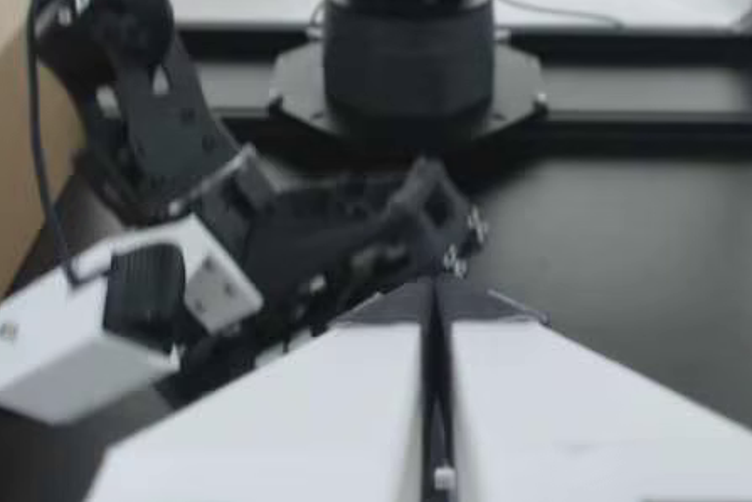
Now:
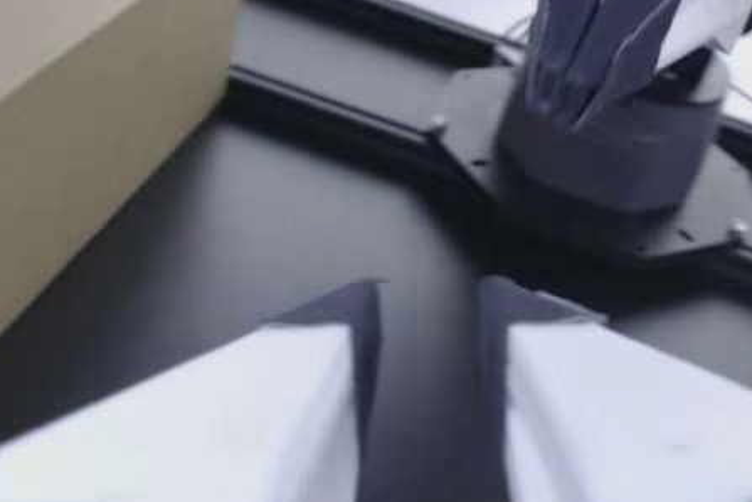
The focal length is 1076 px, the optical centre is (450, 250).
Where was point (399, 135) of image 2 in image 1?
[246, 117]
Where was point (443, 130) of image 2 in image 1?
[280, 101]
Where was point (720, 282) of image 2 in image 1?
[541, 145]
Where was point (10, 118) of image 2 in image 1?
out of view
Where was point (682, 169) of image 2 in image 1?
[479, 66]
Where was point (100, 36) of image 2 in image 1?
out of view
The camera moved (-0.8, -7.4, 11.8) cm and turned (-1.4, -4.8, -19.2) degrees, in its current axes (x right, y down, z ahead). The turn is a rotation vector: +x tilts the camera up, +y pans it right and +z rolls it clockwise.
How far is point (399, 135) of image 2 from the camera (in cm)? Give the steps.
Same point in image 1: (246, 117)
Lens distortion: small
With the camera's turn undone = (246, 117) rotated by (1.4, 4.8, 19.2) degrees = (395, 48)
Disparity in y = 48 − 135 = -87 px
Pixels from centre = 48 − 250 = -202 px
Depth = (focal length × move down − pixels from centre × move ahead) ÷ disparity = (1076 × (-7.4) − (-202) × 11.8) ÷ (-87) = (-7962.4 − (-2383.6)) ÷ (-87) = -5578.8 ÷ (-87) = 64.1 cm
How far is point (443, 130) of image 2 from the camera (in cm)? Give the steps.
Same point in image 1: (280, 101)
Lens distortion: small
With the camera's turn undone = (280, 101) rotated by (1.4, 4.8, 19.2) degrees = (432, 43)
Disparity in y = 43 − 130 = -87 px
Pixels from centre = 43 − 250 = -207 px
Depth = (focal length × move down − pixels from centre × move ahead) ÷ disparity = (1076 × (-7.4) − (-207) × 11.8) ÷ (-87) = (-7962.4 − (-2442.6)) ÷ (-87) = -5519.8 ÷ (-87) = 63.4 cm
